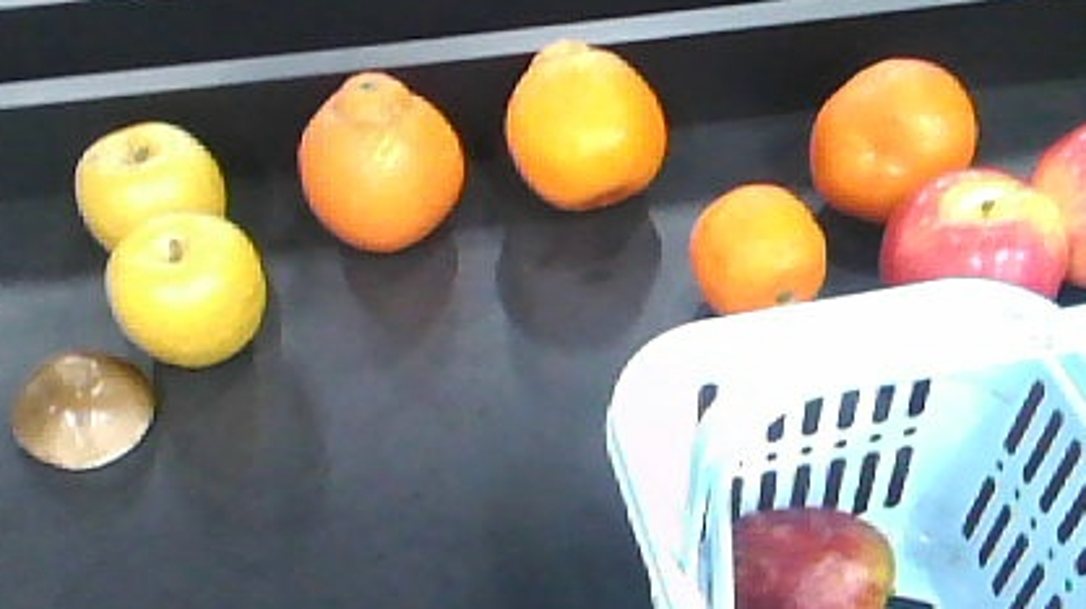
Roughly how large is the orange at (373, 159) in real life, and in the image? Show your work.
Actual size ≈ 9.2 cm
Edge pixels: (320, 106), (440, 226)
Size in pixels = √((440 − 320)² + (226 − 106)²) = 170 px
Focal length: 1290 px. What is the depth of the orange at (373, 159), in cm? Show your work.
Distance from the camera = focal length × actual size ÷ size in pixels = 1290 × 9.2 ÷ 170 = 69.8 cm
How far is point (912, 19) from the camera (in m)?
0.80
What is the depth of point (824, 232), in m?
0.77
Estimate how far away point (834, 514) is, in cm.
56.7
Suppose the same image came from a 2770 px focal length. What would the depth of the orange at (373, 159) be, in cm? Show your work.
Distance from the camera = focal length × actual size ÷ size in pixels = 2770 × 9.2 ÷ 170 = 149.9 cm
